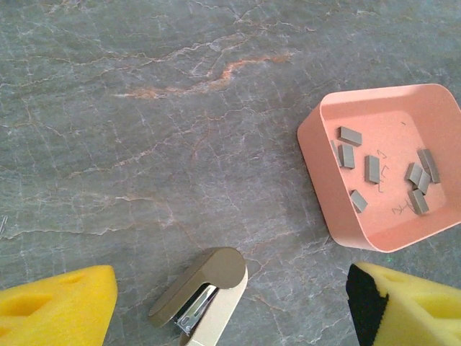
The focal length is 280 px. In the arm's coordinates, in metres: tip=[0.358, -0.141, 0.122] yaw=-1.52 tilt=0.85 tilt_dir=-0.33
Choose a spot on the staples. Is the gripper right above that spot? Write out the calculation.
Staples: pixel (372, 169)
Going straight down, the gripper lands at: (169, 273)
Offset right in the picture ≈ 0.189 m
Offset up in the picture ≈ 0.093 m
Picture right, in the arm's axes = (cos(yaw), sin(yaw)) = (cos(-1.52), sin(-1.52)) = (0.051, -0.999)
Picture up, in the arm's axes = (-sin(yaw), cos(yaw)) = (0.999, 0.051)
Move = offset right × picture right + offset up × picture up = 0.189 × (0.051, -0.999) + 0.093 × (0.999, 0.051) = (0.103, -0.184) m
New position = tip + move = (0.358, -0.141) + (0.103, -0.184) = (0.461, -0.325) m
Length of the move = √(0.103² + (-0.184)²) = 0.211 m
Lined up (within 0.02 m)? 0.211 ≥ 0.02, so no
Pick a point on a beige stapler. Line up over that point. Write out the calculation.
Beige stapler: pixel (205, 285)
Going straight down, the gripper lands at: (169, 273)
Offset right in the picture ≈ 0.020 m
Offset up in the picture ≈ -0.007 m
Picture right, in the arm's axes = (cos(yaw), sin(yaw)) = (cos(-1.52), sin(-1.52)) = (0.051, -0.999)
Picture up, in the arm's axes = (-sin(yaw), cos(yaw)) = (0.999, 0.051)
Move = offset right × picture right + offset up × picture up = 0.020 × (0.051, -0.999) + (-0.007) × (0.999, 0.051) = (-0.006, -0.020) m
New position = tip + move = (0.358, -0.141) + (-0.006, -0.020) = (0.352, -0.161) m
Length of the move = √((-0.006)² + (-0.020)²) = 0.021 m
Lined up before the move (within 0.02 m)? 0.021 ≥ 0.02, so no
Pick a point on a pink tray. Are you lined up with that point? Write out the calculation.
Pink tray: pixel (314, 163)
Going straight down, the gripper lands at: (169, 273)
Offset right in the picture ≈ 0.115 m
Offset up in the picture ≈ 0.086 m
Picture right, in the arm's axes = (cos(yaw), sin(yaw)) = (cos(-1.52), sin(-1.52)) = (0.051, -0.999)
Picture up, in the arm's axes = (-sin(yaw), cos(yaw)) = (0.999, 0.051)
Move = offset right × picture right + offset up × picture up = 0.115 × (0.051, -0.999) + 0.086 × (0.999, 0.051) = (0.092, -0.110) m
New position = tip + move = (0.358, -0.141) + (0.092, -0.110) = (0.450, -0.251) m
Length of the move = √(0.092² + (-0.110)²) = 0.143 m
Lined up (within 0.02 m)? 0.143 ≥ 0.02, so no
